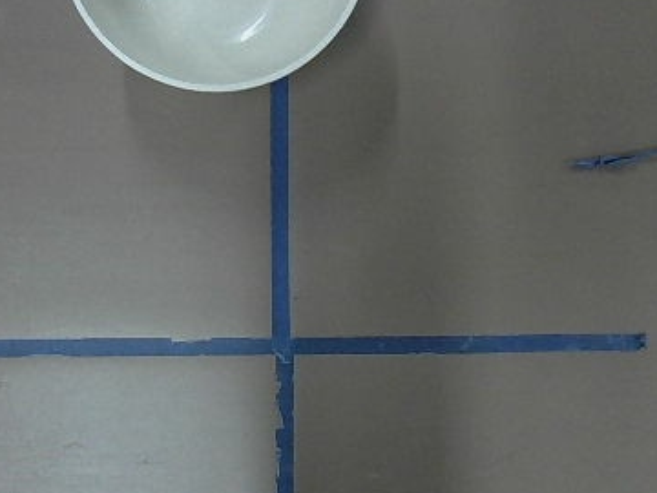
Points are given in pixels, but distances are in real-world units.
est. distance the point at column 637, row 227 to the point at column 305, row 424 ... 0.217 metres.
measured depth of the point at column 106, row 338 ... 0.472 metres.
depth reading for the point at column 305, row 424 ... 0.483 metres.
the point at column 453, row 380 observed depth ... 0.487 metres.
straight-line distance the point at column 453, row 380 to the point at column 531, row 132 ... 0.146 metres.
